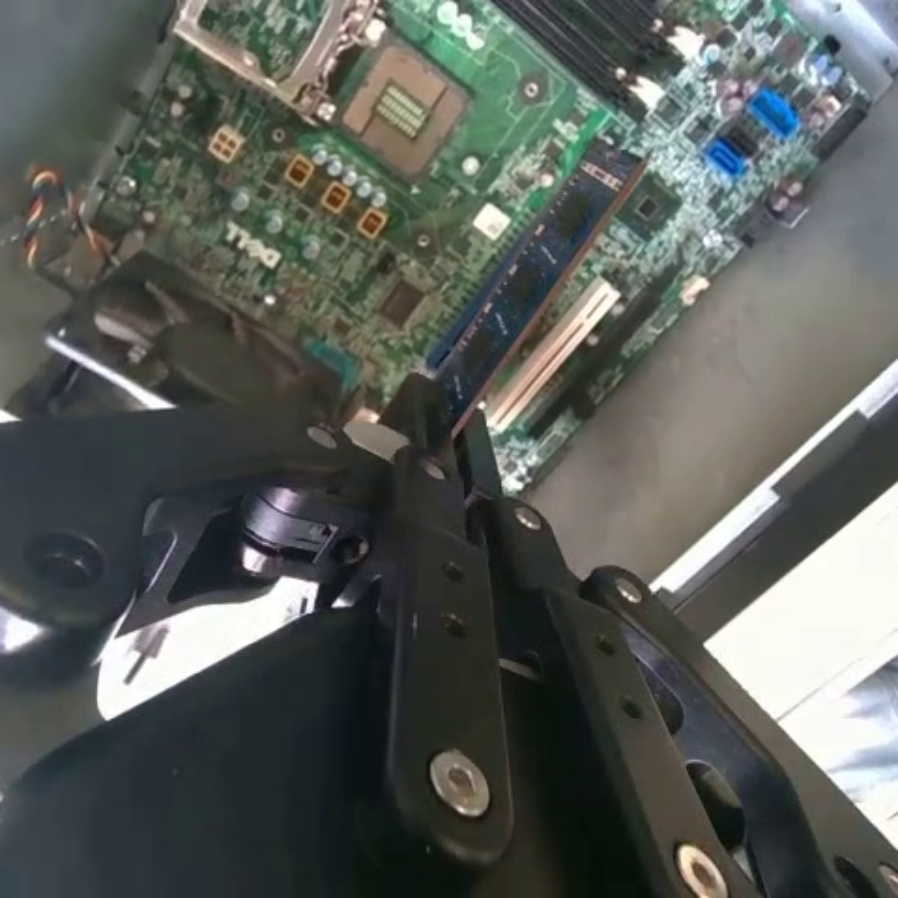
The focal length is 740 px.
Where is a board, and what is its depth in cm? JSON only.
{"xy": [496, 122], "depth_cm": 30.8}
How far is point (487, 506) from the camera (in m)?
0.127
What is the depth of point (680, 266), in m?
0.332
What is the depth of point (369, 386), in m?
0.365
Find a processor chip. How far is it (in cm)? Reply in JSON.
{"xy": [405, 107], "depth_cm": 30.4}
